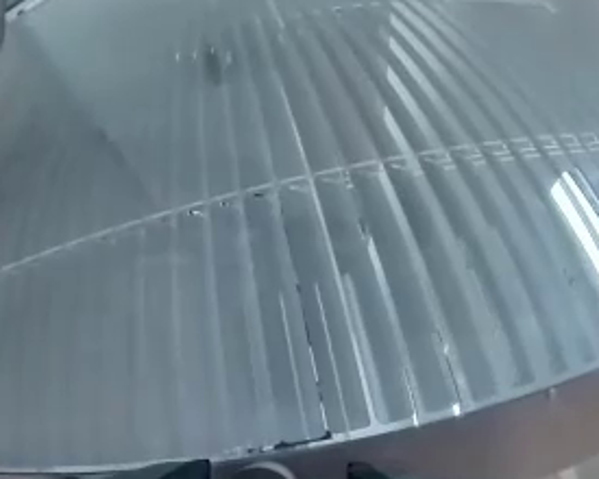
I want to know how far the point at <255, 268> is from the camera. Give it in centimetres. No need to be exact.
18 cm
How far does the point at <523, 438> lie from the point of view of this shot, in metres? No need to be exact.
0.10 m
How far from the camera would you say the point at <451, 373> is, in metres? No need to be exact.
0.14 m
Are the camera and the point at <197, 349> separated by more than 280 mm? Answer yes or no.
no
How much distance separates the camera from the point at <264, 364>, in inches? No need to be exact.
6 in
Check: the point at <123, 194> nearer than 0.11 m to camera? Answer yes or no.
no
